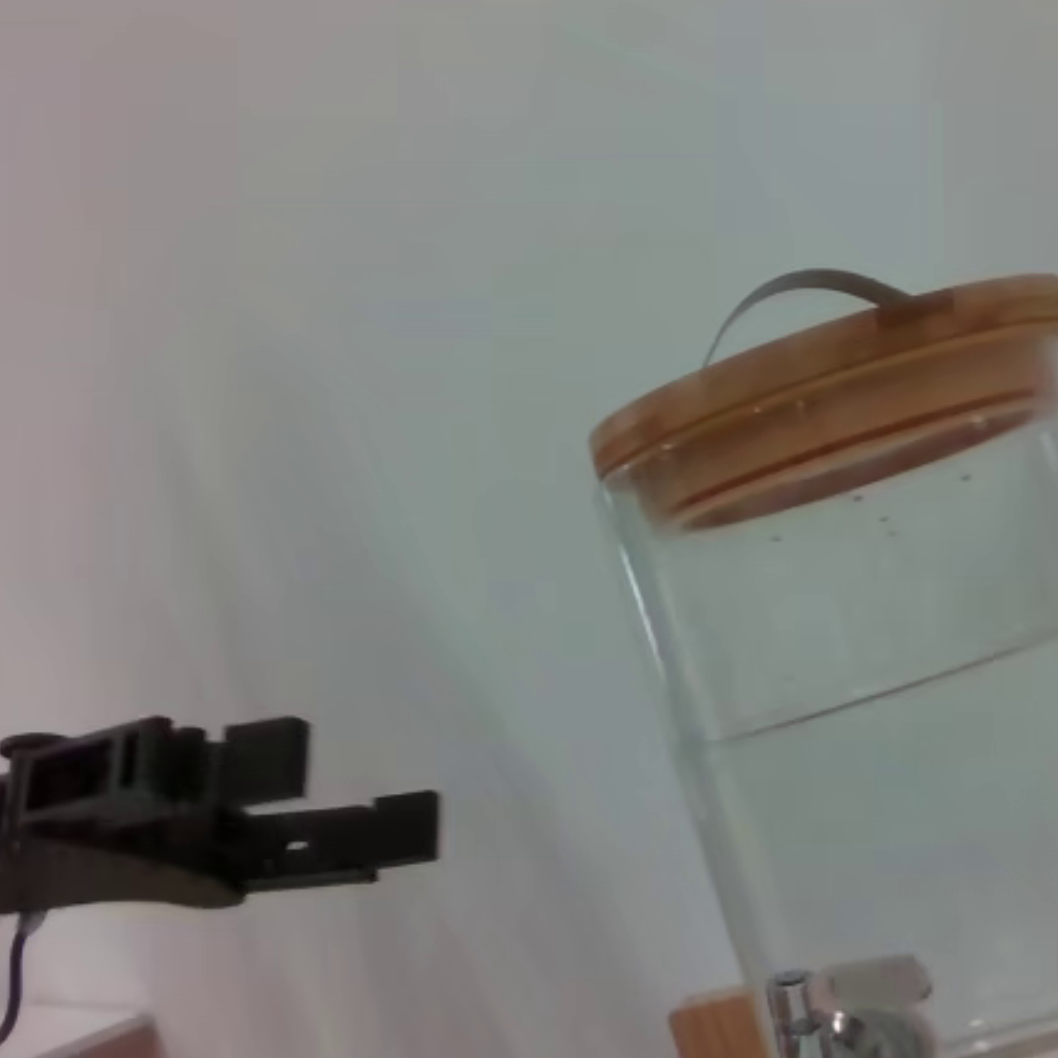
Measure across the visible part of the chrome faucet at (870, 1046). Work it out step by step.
Actual size ~ 4.0 cm
Opposite edges: (776, 1046), (927, 1046)
Size in pixels = 927 - 776 = 151 px
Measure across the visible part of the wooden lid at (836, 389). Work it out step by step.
Actual size ~ 4.2 cm
Opposite edges: (815, 326), (866, 479)
Size in pixels = sqrt((866 - 815)**2 + (479 - 326)**2) = 161 px
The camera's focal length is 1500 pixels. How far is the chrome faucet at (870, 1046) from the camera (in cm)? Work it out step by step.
Distance from the camera = focal length * actual size / size in pixels = 1500 * 4.0 / 151 = 39.7 cm
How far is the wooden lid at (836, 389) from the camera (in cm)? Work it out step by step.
Distance from the camera = focal length * actual size / size in pixels = 1500 * 4.2 / 161 = 39.1 cm
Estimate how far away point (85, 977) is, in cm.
138.5
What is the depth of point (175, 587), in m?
1.095
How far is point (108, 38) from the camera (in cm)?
100.0
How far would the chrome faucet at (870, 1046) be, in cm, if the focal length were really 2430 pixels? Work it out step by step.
Distance from the camera = focal length * actual size / size in pixels = 2430 * 4.0 / 151 = 64.4 cm
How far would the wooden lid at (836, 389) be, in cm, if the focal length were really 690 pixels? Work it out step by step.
Distance from the camera = focal length * actual size / size in pixels = 690 * 4.2 / 161 = 18.0 cm
